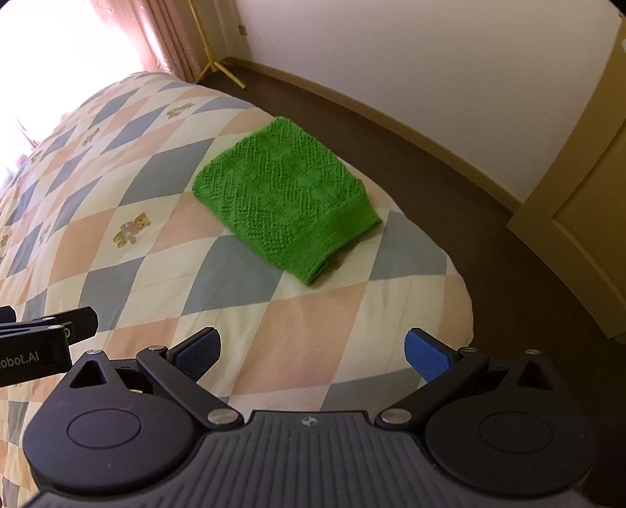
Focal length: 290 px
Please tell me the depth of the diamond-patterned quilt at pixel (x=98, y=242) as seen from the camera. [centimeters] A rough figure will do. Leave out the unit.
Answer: 47
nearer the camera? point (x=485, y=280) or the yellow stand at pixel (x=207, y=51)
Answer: point (x=485, y=280)
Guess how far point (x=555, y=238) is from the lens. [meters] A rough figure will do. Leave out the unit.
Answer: 0.85
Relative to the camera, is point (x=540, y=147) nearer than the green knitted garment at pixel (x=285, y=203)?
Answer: No
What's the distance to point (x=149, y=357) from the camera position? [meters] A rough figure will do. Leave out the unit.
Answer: 0.08
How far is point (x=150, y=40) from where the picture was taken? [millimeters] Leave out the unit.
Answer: 1204
